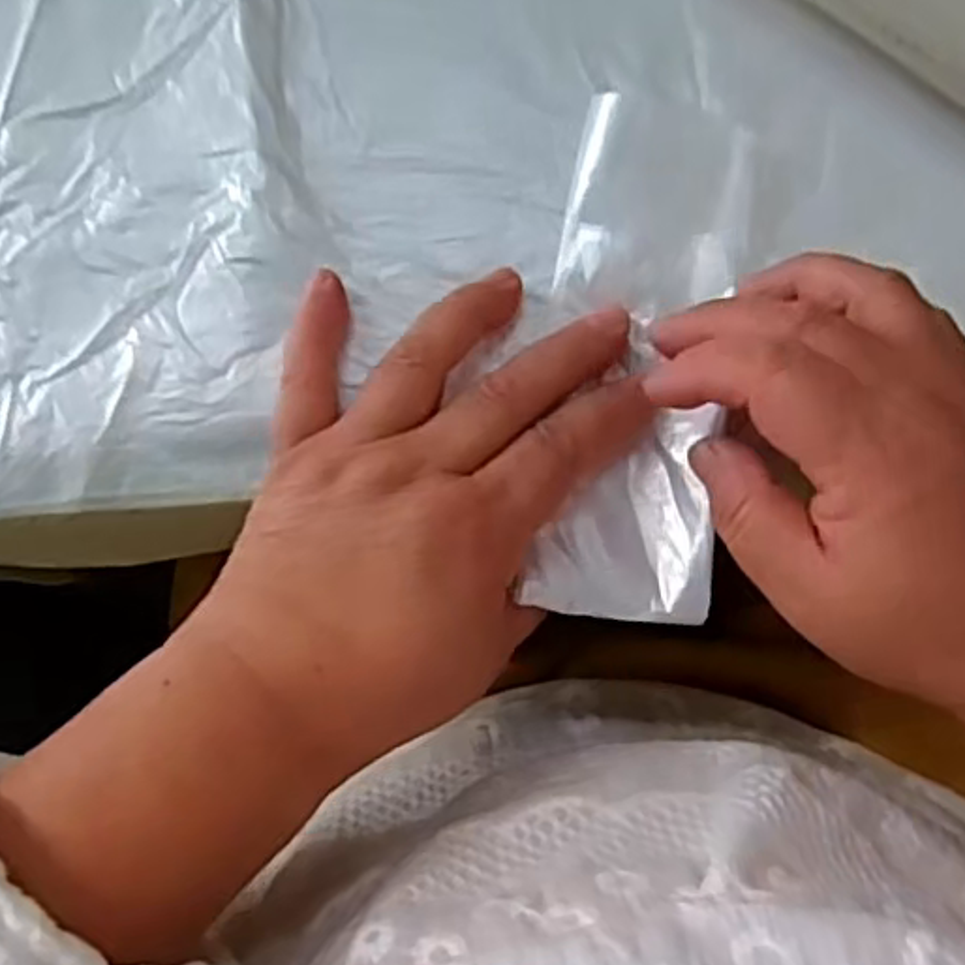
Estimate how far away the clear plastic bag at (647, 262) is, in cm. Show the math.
Edges: (664, 98), (607, 619)
Physical span ≈ 17.4 cm
Span in pixels = √((664 − 607)² + (619 − 98)²) = 524 px
Focal length ≈ 1060 px
Distance = focal length × physical span / span in pixels = 1060 × 17.4 / 524 = 35.2 cm
